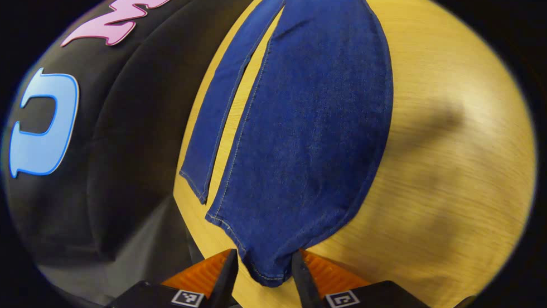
1. What's the spatial distance between the spot at pixel (315, 171) and the spot at pixel (190, 149)?
a: 109.2 cm
b: 22.1 cm
c: 64.2 cm
d: 37.7 cm
d: 37.7 cm
2. What's the spatial distance between the spot at pixel (256, 224) and the spot at pixel (311, 248)?
a: 6.7 cm
b: 12.3 cm
a: 6.7 cm
3. What's the spatial distance between the spot at pixel (336, 169) and the spot at pixel (209, 284)?
a: 6.6 cm
b: 11.4 cm
c: 34.3 cm
d: 19.8 cm
b: 11.4 cm
4. Say the depth of the spot at pixel (311, 248).
a: 5.7 cm
b: 2.8 cm
c: 11.8 cm
c: 11.8 cm
5. Which is nearer in depth, the spot at pixel (256, 224) or the spot at pixel (347, 249)?
a: the spot at pixel (347, 249)
b: the spot at pixel (256, 224)
a: the spot at pixel (347, 249)
6. So is the spot at pixel (336, 169) further from the camera than 20 cm, would you say?
a: Yes
b: No
b: No
7. Which is nearest the camera out of the spot at pixel (190, 149) and the spot at pixel (209, 284)?
a: the spot at pixel (190, 149)
b: the spot at pixel (209, 284)
b: the spot at pixel (209, 284)
